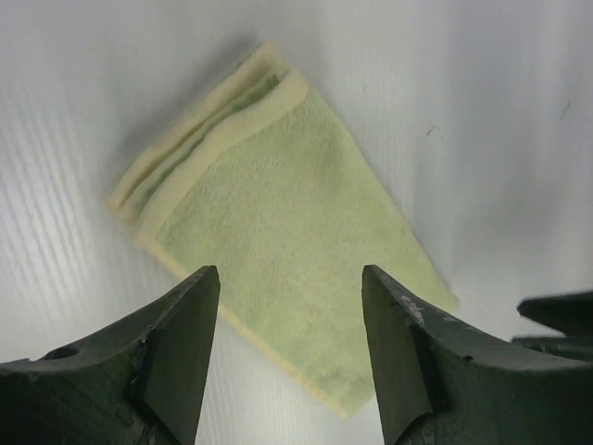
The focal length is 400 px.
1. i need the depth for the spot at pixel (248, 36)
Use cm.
21.1
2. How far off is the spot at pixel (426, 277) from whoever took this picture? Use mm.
306
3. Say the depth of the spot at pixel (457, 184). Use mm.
297
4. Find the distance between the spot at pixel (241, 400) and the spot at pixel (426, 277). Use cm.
16.3
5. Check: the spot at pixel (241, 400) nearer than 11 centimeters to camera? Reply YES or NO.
NO.
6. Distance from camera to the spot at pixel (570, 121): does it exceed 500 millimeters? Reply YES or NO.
NO.
